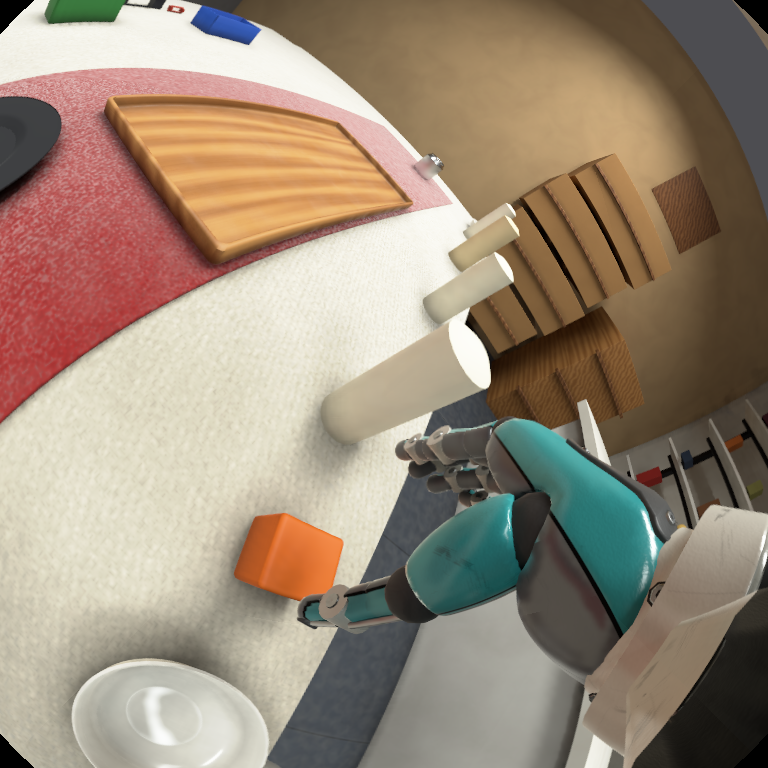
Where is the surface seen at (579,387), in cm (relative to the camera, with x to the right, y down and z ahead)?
(152.5, 2.7, 211.7)

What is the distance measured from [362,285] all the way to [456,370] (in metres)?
0.268

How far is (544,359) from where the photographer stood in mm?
2375

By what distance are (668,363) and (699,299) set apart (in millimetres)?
772

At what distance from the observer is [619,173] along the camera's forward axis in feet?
3.970

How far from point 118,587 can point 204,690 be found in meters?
0.083

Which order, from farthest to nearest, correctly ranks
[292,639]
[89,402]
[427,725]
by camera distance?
[427,725], [292,639], [89,402]

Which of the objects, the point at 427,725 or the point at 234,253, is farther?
the point at 427,725

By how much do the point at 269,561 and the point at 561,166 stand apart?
299.2cm

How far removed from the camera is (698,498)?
6.052 ft

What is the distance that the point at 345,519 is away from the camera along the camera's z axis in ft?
0.835

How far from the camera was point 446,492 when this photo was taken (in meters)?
1.656

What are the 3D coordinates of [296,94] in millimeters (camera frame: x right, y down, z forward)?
(-246, -813, 587)

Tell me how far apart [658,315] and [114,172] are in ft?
11.654

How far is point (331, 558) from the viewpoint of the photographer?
0.176 m

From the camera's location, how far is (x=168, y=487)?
16.2cm

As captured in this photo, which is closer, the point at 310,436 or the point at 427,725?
the point at 310,436

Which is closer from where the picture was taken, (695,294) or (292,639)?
(292,639)

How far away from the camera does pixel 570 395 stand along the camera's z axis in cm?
215.3

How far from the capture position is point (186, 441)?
184 millimetres

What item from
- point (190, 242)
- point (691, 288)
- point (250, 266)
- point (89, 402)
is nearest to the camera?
point (89, 402)

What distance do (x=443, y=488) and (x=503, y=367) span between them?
2867mm

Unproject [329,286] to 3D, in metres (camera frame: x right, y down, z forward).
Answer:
(-0.066, -0.119, 0.365)
